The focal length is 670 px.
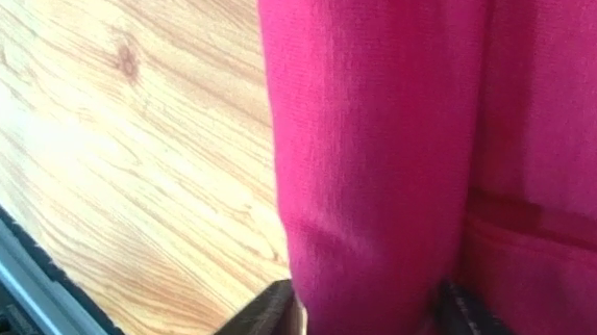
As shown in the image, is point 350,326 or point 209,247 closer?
point 350,326

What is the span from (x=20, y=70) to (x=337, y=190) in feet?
0.858

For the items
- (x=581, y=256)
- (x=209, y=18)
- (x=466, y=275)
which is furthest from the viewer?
(x=209, y=18)

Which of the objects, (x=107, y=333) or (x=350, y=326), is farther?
(x=107, y=333)

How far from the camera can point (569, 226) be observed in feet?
0.392

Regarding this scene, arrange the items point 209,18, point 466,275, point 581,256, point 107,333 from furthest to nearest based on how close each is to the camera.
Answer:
point 107,333 > point 209,18 > point 466,275 > point 581,256

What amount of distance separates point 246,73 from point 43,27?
0.151 metres

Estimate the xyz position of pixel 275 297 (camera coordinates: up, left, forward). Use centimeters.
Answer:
(-2.6, 0.4, 13.5)

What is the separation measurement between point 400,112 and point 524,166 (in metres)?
0.026

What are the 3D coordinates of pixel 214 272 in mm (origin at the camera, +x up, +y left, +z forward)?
(-36, 28, 230)

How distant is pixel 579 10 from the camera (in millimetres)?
115

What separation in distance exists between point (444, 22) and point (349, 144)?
2.9cm

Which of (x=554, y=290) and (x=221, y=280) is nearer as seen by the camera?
(x=554, y=290)

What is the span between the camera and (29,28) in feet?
1.070

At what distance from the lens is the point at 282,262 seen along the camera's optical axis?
7.83 inches

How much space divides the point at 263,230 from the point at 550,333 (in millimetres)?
101

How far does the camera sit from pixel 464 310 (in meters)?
0.119

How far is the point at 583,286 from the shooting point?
0.118 metres

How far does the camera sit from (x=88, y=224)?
30.6 cm

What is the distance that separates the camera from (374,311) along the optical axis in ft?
0.430

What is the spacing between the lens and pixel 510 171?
0.128 meters

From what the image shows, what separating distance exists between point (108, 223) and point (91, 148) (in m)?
0.032

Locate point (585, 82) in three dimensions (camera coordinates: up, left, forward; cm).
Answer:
(1.5, -5.0, 11.4)
